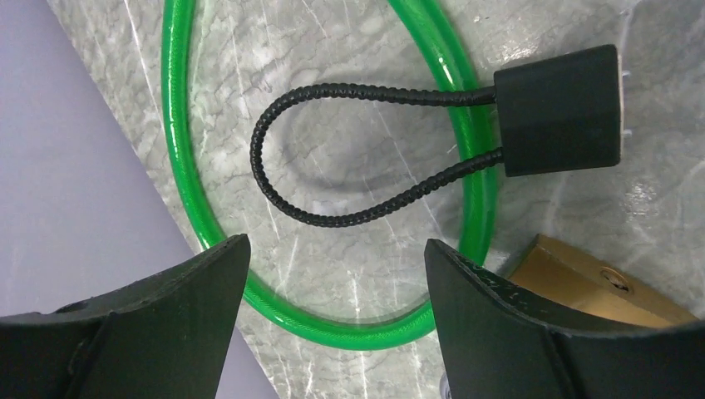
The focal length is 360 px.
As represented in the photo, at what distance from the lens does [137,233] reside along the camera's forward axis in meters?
0.27

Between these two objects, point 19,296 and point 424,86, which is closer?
point 424,86

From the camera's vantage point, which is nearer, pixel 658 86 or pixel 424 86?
pixel 658 86

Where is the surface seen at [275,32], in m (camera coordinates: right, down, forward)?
(-0.034, -0.075, 0.158)

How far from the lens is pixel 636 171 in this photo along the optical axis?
115 mm

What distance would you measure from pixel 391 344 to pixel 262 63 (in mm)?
157

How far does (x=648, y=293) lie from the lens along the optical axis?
0.12 meters

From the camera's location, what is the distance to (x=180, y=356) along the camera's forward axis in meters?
0.09

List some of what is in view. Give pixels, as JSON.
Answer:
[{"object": "black cable lock", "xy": [562, 109]}]

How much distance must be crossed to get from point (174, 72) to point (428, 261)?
0.16 meters

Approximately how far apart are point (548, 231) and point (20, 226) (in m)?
0.29

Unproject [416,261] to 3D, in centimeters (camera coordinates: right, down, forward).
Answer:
(3.1, 2.8, 17.1)

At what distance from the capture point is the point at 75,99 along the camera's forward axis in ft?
0.85

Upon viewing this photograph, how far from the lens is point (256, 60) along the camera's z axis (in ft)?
0.56

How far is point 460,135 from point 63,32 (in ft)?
0.91

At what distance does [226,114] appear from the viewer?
0.634 ft

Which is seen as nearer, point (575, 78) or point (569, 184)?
point (575, 78)

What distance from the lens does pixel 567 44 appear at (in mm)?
110
